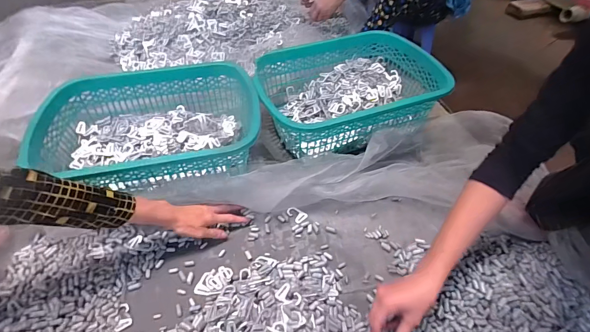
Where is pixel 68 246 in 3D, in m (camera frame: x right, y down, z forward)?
(-0.442, 0.156, 0.643)

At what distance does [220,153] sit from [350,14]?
962mm

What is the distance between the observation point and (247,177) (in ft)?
2.143

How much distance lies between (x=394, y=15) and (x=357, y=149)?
1.626 ft

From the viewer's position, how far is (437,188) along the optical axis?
2.341 feet

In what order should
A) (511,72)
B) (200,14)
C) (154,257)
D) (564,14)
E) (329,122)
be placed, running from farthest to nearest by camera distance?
(564,14) → (200,14) → (511,72) → (329,122) → (154,257)

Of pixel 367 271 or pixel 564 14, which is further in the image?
pixel 564 14

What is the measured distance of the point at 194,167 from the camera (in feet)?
2.163

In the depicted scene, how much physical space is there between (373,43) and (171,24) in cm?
70.7

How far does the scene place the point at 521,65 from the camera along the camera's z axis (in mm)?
957

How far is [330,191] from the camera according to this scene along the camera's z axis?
696 mm

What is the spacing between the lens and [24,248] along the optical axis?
63.7 centimetres

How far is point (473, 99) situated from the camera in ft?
3.784

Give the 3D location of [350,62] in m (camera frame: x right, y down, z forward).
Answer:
(0.162, -0.297, 0.948)

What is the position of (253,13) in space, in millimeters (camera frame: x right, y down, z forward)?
(-150, -558, 1200)

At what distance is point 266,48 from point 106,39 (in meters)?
0.624

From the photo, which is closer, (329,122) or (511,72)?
(329,122)

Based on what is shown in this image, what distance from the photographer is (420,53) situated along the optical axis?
857 millimetres

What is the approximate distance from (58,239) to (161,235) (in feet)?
0.660

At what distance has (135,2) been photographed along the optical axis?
151.2 cm

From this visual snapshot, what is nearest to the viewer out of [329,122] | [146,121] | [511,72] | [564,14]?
[329,122]

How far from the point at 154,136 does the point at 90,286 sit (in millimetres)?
343
